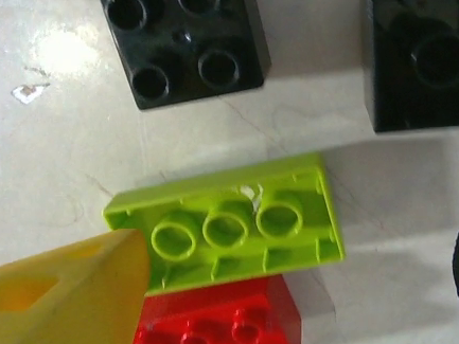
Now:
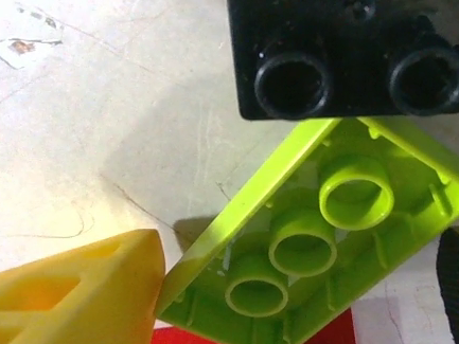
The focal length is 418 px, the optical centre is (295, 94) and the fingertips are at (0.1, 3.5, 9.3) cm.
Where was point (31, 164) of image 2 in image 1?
[39, 170]
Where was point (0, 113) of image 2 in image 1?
[18, 136]
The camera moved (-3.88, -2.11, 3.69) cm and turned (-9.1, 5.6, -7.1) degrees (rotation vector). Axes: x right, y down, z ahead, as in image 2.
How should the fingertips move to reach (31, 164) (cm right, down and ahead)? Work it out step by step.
Match in image 1: (39, 170)
Lens distortion: small
Without the rotation = (39, 170) rotated by (9.1, -5.6, 7.1) degrees = (-22, 69)
Shift in y = 69 - 164 = -95 px
Pixels from centre = 69 - 94 = -25 px
Depth = (focal length * move down - pixels from centre * move ahead) / shift = (418 * (-2.11) - (-25) * 3.69) / (-95) = (-881.98 - (-92.25)) / (-95) = -789.73 / (-95) = 8.3 cm
Right of the camera = (x - centre x) * depth / focal length = (31 - 295) * 8.3 / 418 = -5.2 cm
Down from the camera = (y - centre y) * depth / focal length = (164 - 94) * 8.3 / 418 = 1.4 cm
From the fingertips = (right, down, depth) - fingertips = (-5.2, 1.4, 8.3) - (0.1, 3.5, 9.3) = (-5.3, -2.1, -1.0) cm
Between the fingers? no
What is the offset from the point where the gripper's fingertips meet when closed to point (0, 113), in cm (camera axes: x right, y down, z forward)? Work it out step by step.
Match in image 1: (18, 136)
Lens distortion: small
Without the rotation = (18, 136) rotated by (9.1, -5.6, 7.1) degrees = (-45, 30)
Shift in y = 30 - 113 = -83 px
Pixels from centre = 30 - 94 = -64 px
Depth = (focal length * move down - pixels from centre * move ahead) / shift = (418 * (-2.11) - (-64) * 3.69) / (-83) = (-881.98 - (-236.16)) / (-83) = -645.82 / (-83) = 7.8 cm
Right of the camera = (x - centre x) * depth / focal length = (0 - 295) * 7.8 / 418 = -5.5 cm
Down from the camera = (y - centre y) * depth / focal length = (113 - 94) * 7.8 / 418 = 0.4 cm
From the fingertips = (right, down, depth) - fingertips = (-5.5, 0.4, 7.8) - (0.1, 3.5, 9.3) = (-5.6, -3.1, -1.5) cm
Between the fingers? no
